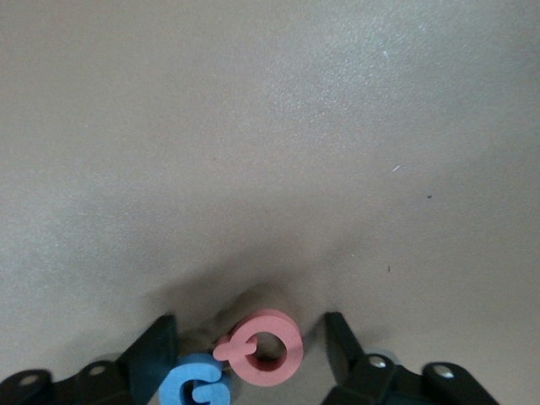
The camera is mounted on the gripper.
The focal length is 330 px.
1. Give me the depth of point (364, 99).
13.7 centimeters.
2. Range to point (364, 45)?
13.5 centimeters.
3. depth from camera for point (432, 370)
9.9 centimeters.
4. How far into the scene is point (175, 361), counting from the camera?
14.5 centimeters.
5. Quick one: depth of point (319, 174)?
14.0 centimeters.
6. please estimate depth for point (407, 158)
14.0 centimeters.
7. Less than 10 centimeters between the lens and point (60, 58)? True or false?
False.
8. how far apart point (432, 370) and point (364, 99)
10.3 centimeters.
